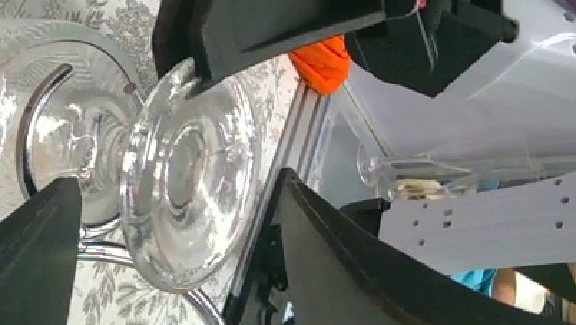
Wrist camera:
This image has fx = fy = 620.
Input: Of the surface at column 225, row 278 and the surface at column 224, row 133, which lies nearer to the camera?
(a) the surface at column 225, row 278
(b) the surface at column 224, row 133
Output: (b) the surface at column 224, row 133
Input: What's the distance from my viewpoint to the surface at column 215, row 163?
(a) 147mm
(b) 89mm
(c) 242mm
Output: (a) 147mm
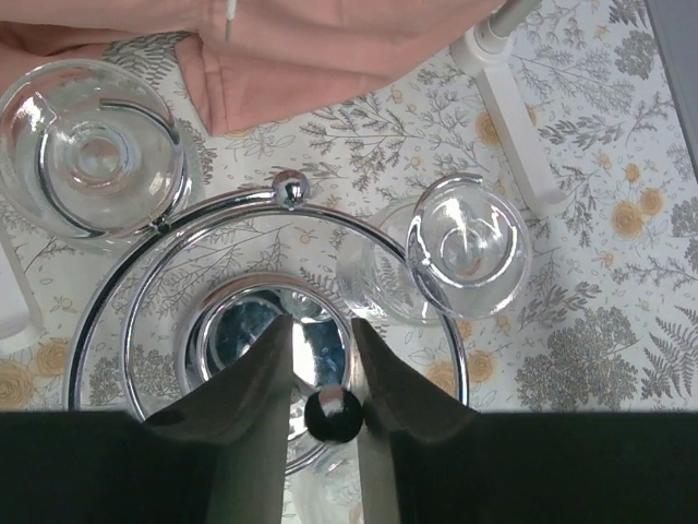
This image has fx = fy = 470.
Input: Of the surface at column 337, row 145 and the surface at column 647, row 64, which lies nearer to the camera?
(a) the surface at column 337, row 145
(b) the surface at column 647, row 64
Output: (a) the surface at column 337, row 145
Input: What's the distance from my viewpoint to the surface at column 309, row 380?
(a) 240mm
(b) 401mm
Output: (b) 401mm
